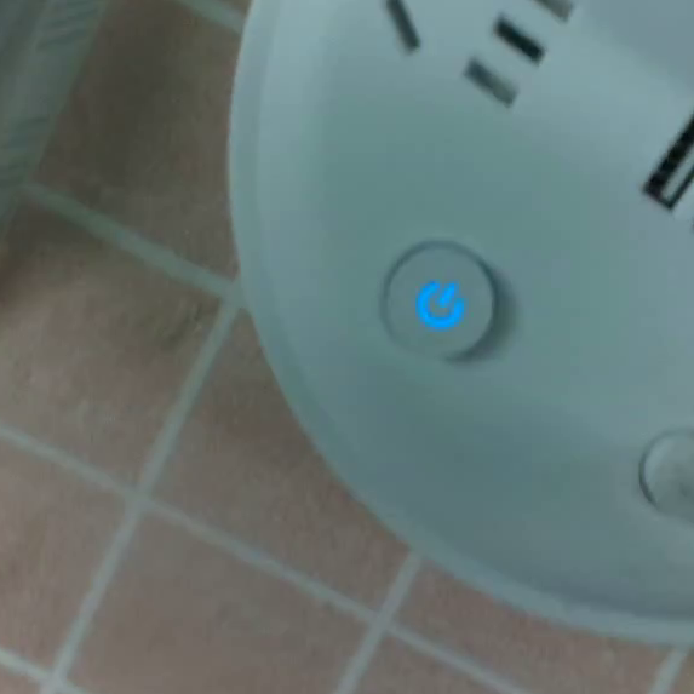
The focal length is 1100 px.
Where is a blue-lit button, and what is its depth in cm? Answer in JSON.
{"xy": [441, 282], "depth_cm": 14.9}
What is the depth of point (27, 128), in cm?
17.9
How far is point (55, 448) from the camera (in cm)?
19.1
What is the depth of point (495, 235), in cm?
15.0
